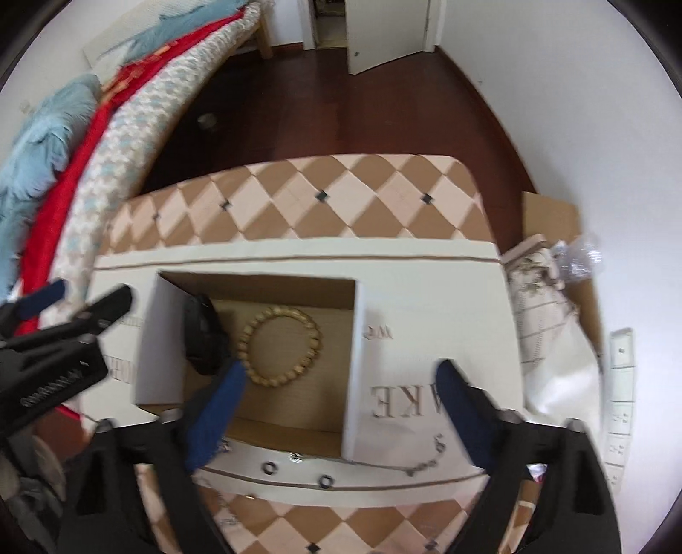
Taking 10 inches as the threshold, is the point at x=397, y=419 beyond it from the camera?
Nope.

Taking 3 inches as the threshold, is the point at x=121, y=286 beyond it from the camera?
Yep.

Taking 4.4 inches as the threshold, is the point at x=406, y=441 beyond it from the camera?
Yep.

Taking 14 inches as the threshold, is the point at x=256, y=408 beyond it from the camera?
Nope.

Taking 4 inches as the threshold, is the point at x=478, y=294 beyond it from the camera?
Yep.

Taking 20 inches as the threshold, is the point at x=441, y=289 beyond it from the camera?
Nope.

